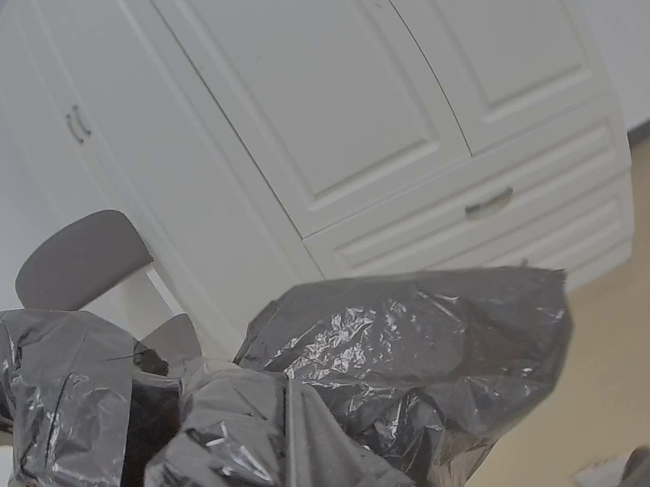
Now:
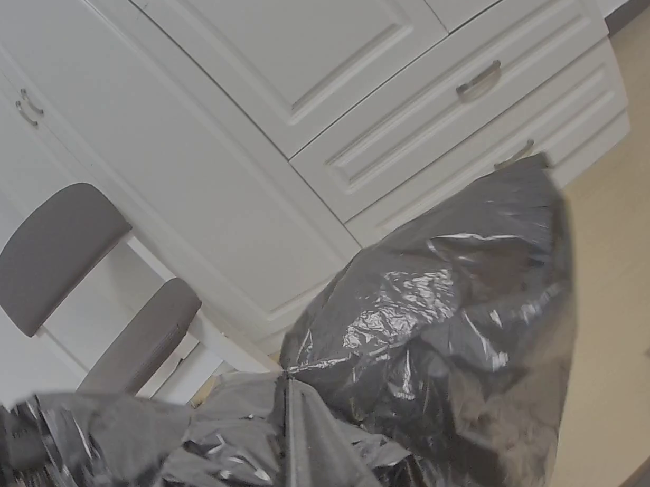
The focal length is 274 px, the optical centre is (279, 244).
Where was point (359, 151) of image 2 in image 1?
[365, 245]
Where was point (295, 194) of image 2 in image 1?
[302, 268]
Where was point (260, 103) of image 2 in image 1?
[287, 185]
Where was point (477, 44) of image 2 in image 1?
[495, 169]
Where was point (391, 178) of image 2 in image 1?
[389, 272]
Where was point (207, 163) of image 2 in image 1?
[231, 223]
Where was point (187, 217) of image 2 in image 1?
[203, 262]
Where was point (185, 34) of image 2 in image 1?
[233, 105]
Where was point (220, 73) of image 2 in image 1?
[257, 150]
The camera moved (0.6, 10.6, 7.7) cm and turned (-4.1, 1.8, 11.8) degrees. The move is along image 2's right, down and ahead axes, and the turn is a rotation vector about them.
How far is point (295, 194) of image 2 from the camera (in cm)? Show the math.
In image 1: (302, 268)
Lens distortion: small
With the camera's turn undone = (302, 268) rotated by (4.1, -1.8, -11.8) degrees = (296, 244)
Disparity in y = 244 - 194 = 50 px
Pixels from centre = 244 - 244 = 0 px
Depth = (focal length * move down - pixels from centre * move ahead) / disparity = (274 * 10.6 - 0 * 7.7) / 50 = (2904.4 - 0) / 50 = 2904.4 / 50 = 58.1 cm
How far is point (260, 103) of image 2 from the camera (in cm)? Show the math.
In image 1: (287, 185)
Lens distortion: too large to triangulate
Depth ~ 49.2 cm
